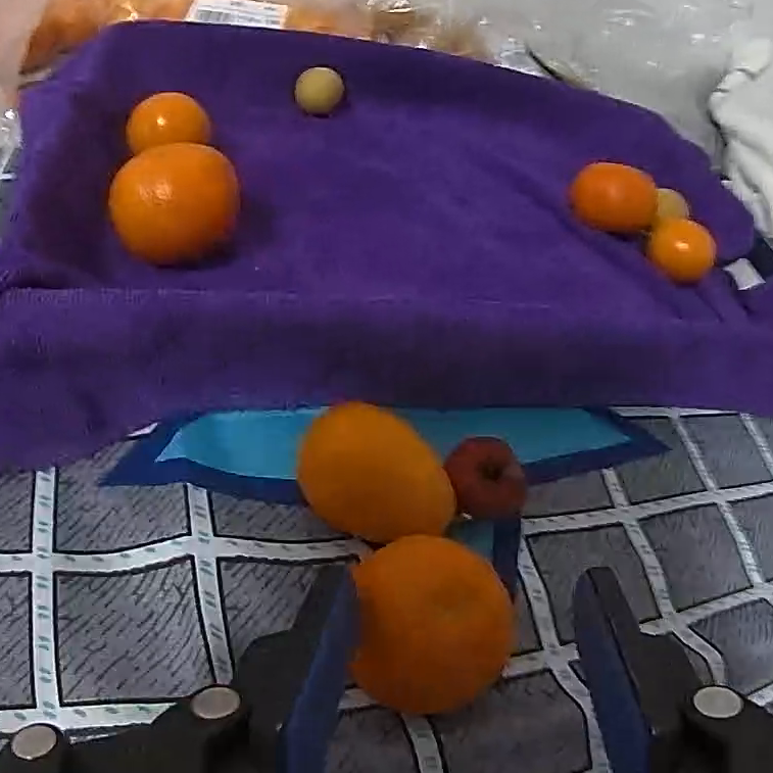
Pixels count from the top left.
A grasp on the small red apple requires a jaw opening of about 2 centimetres.
The distance between the lens and the blue star mat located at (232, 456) is 16 centimetres.
The actual distance between the small red apple located at (489, 477) and the blue star mat is close to 7 centimetres.
By my estimate, the small red apple is 16 centimetres from the camera.
